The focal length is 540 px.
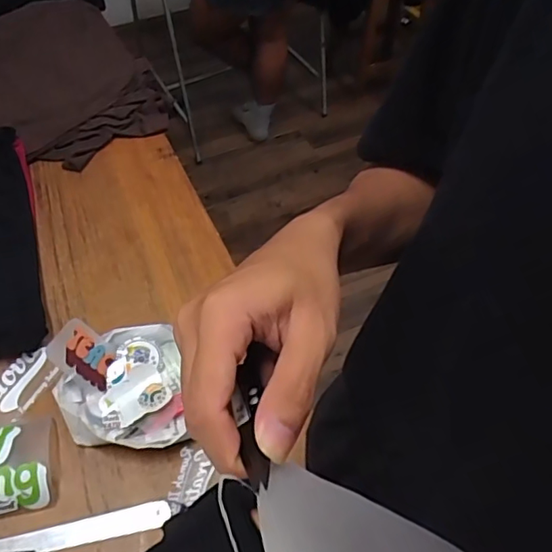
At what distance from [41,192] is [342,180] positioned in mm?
1388

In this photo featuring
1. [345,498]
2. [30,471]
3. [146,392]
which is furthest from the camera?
[146,392]

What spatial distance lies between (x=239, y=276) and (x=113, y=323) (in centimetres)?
60.7

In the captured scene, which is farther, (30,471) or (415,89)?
(30,471)

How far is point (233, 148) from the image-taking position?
2198 mm

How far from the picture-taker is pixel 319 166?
211.7 centimetres

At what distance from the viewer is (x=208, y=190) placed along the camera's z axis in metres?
2.050

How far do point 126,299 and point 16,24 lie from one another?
81.1 centimetres

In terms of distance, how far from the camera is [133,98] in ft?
3.478

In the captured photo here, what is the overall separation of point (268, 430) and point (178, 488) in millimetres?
507

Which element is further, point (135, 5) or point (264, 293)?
point (135, 5)

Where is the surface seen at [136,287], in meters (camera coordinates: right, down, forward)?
(-0.221, 0.017, 0.832)

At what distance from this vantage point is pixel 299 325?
246 mm

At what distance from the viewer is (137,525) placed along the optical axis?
63.9 centimetres

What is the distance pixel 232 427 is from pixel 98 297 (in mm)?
648

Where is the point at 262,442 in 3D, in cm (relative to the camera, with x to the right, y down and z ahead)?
(-0.6, 6.4, 21.4)

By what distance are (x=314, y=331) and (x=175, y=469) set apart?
51.0 cm

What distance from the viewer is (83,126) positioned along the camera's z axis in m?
1.008

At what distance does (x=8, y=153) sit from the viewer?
3.122ft

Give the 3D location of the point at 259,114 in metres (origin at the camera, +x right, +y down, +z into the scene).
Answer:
(-0.068, -0.646, 2.112)

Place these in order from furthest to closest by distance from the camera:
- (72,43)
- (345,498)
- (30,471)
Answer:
(72,43) > (30,471) > (345,498)

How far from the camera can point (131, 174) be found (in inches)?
38.36

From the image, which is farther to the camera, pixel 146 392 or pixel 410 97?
pixel 146 392
